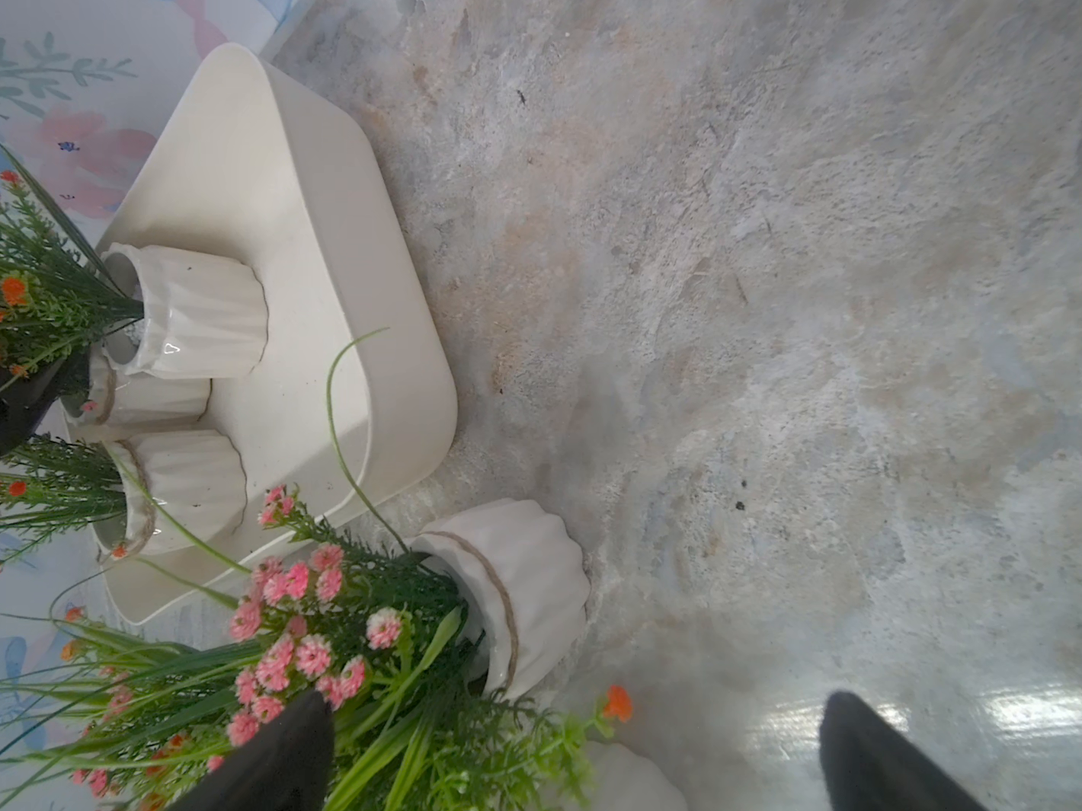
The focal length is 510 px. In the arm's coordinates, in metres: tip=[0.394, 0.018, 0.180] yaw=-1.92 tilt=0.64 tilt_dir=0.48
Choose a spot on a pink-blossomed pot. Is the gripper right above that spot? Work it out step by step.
Pink-blossomed pot: at (511, 556)
Where the gripper would land: (761, 524)
Error right in the image ≈ -0.109 m
Error up in the image ≈ -0.016 m
Image right, in the arm's axes = (cos(yaw), sin(yaw)) = (cos(-1.92), sin(-1.92)) = (-0.342, -0.940)
Image up, in the arm's axes = (-sin(yaw), cos(yaw)) = (0.940, -0.342)
Move = error right × image right + error up × image up = -0.109 × (-0.342, -0.940) + (-0.016) × (0.940, -0.342) = (0.022, 0.108) m
New position = tip + move = (0.394, 0.018) + (0.022, 0.108) = (0.416, 0.126) m
Distance to move = √(0.022² + 0.108²) = 0.110 m
Lined up (within 0.02 m)? 0.110 ≥ 0.02, so no
